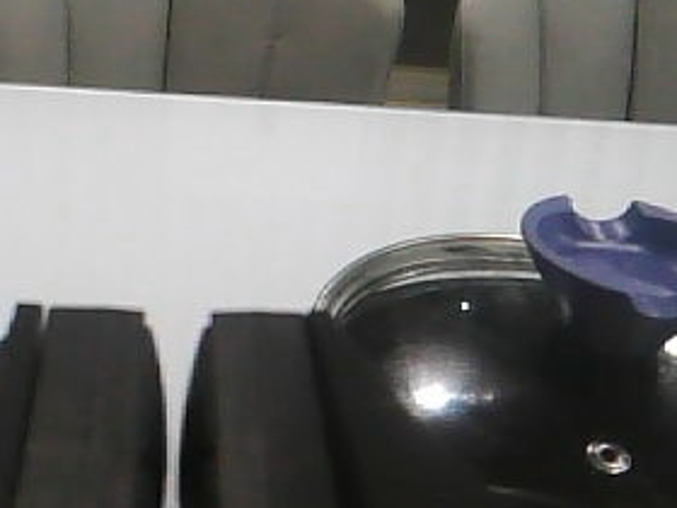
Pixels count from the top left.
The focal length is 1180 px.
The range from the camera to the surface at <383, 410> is 100 mm.
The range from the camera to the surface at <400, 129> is 872 mm.
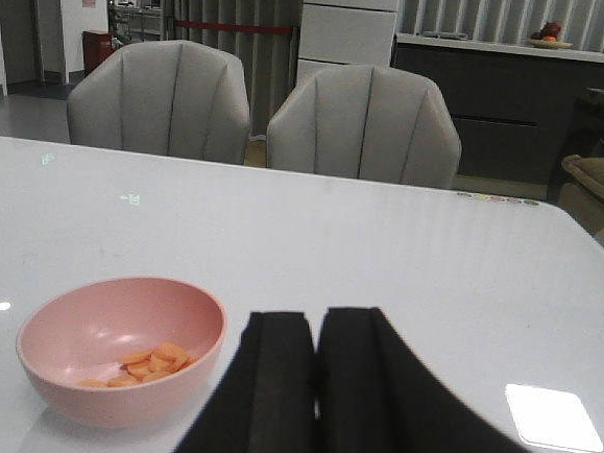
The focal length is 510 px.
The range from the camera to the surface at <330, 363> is 103 mm.
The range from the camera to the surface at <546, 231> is 758 mm.
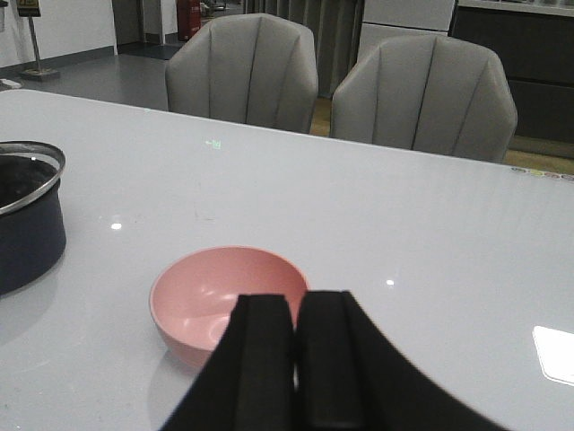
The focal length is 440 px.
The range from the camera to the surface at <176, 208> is 606 mm.
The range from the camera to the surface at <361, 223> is 605 mm.
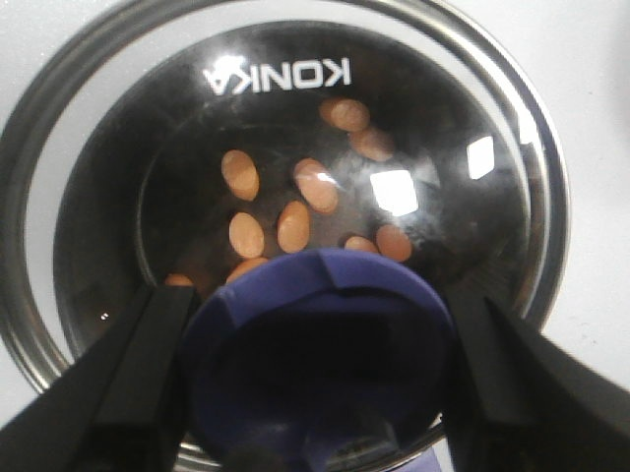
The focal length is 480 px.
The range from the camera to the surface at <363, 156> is 238 mm.
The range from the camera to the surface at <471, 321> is 101 mm.
